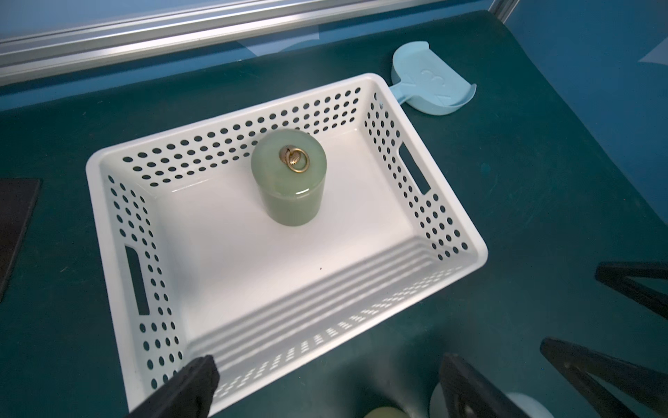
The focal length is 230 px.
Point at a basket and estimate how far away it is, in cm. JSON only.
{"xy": [470, 235], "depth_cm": 24.4}
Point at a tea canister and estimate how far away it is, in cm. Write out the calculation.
Pixel: (289, 177)
Edge pixels: (254, 177), (325, 177)
Size in the image = 325 − 254 = 71 px
Actual size ≈ 7.0 cm
Distance from the camera = focal length × actual size / size in the image = 230 × 7.0 / 71 = 22.7 cm
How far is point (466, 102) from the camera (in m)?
0.383
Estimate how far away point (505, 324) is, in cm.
29.8
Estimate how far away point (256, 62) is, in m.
0.393
